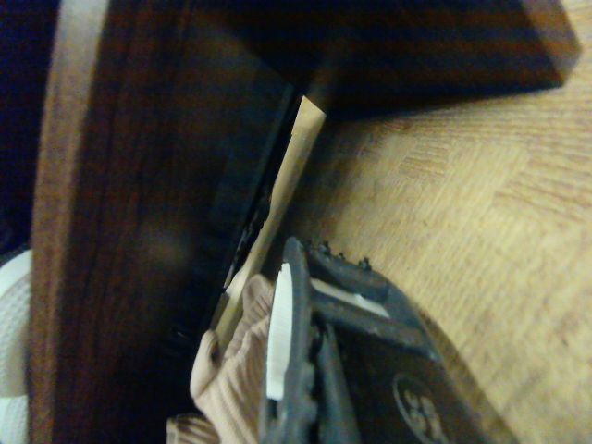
Query: How far off is the spot at (332, 141) from whoever took this picture? Report lengths in m.
Result: 0.257 m
Query: What distance separates the spot at (503, 17) from the spot at (322, 222)? Report lengths in m.
Result: 0.159 m
Query: How far away from the viewer does the spot at (507, 55) sit? Report lengths in m.
Result: 0.081 m
Query: Say which is more distant from the camera: the spot at (386, 117) or the spot at (478, 60).
Result: the spot at (386, 117)
Query: farther from camera: the spot at (306, 218) or the spot at (322, 222)?
Result: the spot at (306, 218)
Query: Report the depth value at the spot at (503, 17). Report lengths in m.
Result: 0.071 m
Query: Estimate the distance that separates the spot at (332, 141) and the spot at (507, 55). Report lengths in m.
Result: 0.177 m
